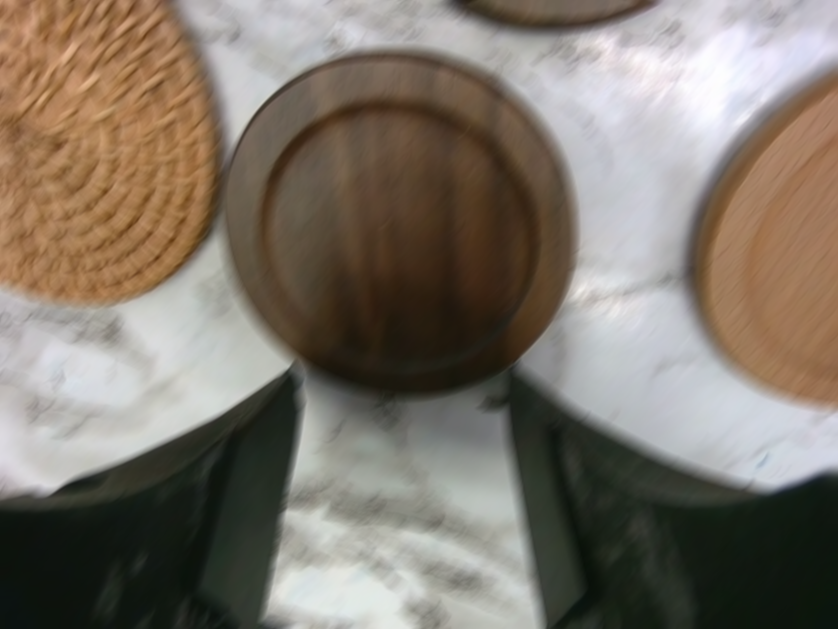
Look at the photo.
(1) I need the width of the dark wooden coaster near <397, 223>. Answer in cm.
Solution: 9
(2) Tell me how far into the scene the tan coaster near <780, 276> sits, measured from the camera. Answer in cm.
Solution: 12
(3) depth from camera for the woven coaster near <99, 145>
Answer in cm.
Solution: 13
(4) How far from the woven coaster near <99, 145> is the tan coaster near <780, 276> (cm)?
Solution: 17
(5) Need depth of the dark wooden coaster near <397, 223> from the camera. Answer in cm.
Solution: 13
